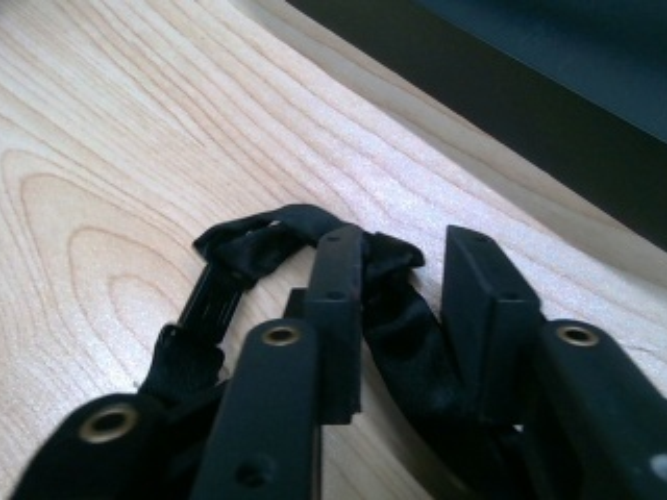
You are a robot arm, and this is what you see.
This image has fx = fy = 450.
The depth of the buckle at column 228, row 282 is 0.101 m.
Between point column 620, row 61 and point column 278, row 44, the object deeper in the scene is point column 278, row 44.
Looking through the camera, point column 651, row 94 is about 0.127 m away.
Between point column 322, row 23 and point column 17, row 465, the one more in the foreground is point column 17, row 465.
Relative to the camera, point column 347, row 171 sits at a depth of 0.132 m.
